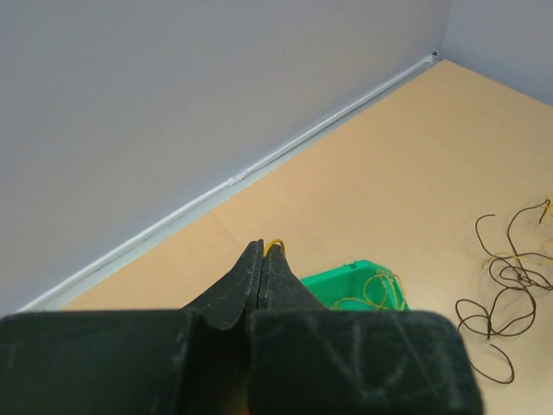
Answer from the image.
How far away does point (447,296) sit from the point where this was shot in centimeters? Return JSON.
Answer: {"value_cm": 42.8}
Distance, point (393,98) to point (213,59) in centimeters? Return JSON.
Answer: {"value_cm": 39.1}
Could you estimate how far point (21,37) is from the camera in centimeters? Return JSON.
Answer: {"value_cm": 28.7}
